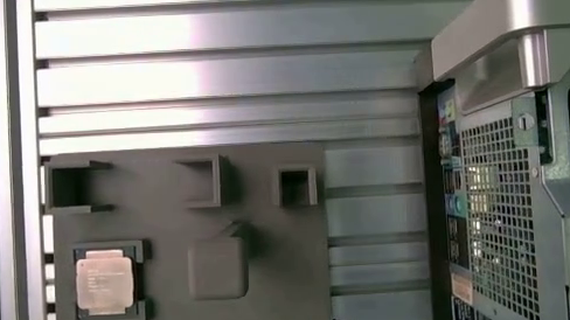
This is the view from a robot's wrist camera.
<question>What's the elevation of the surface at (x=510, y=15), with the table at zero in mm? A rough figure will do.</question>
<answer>About 161 mm</answer>
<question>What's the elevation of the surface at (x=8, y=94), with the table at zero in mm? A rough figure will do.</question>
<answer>About 0 mm</answer>
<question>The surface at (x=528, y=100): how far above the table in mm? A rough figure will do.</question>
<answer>About 155 mm</answer>
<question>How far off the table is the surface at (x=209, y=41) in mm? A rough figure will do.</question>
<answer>About 0 mm</answer>
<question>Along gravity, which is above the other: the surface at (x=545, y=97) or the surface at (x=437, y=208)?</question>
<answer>The surface at (x=545, y=97)</answer>
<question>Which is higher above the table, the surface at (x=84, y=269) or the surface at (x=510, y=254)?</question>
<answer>The surface at (x=510, y=254)</answer>
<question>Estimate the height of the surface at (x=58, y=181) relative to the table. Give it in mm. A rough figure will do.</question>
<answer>About 37 mm</answer>
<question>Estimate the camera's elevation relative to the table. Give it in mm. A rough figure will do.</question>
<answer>About 379 mm</answer>
